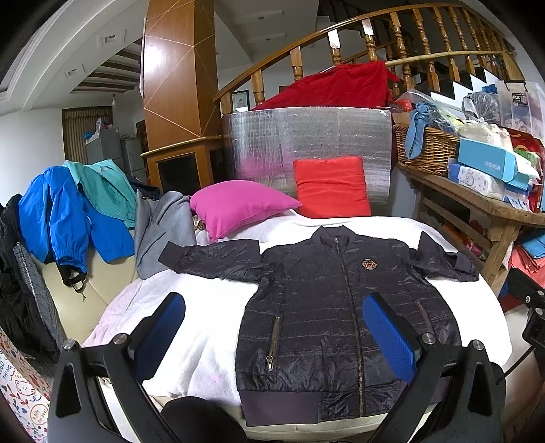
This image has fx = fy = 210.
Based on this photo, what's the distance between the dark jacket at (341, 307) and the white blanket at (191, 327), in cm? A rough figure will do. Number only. 36
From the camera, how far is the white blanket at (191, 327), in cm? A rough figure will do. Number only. 45
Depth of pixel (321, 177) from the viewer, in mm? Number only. 1117
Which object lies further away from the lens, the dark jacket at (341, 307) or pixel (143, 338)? dark jacket at (341, 307)
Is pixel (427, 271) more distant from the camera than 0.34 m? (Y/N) Y
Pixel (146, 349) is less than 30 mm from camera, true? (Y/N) N
